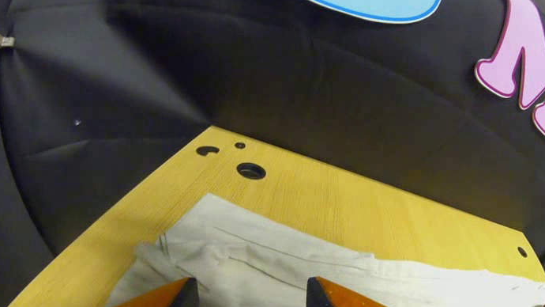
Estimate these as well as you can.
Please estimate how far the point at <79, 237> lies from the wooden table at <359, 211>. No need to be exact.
44 cm
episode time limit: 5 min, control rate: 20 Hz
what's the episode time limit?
The episode time limit is 5 min.
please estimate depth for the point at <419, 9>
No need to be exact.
29 cm
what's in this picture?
A pale, wrinkled piece of fabric lies on a yellowish wooden tabletop, with two orange-and-black gripper fingers at the bottom edge.
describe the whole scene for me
A light-coloured cloth is spread across the front of a wood-look table that has a few dark holes in its surface. Black sheeting hangs behind the table, and the tips of a gripper poke in from below.
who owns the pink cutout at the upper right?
Can't tell from the photo.
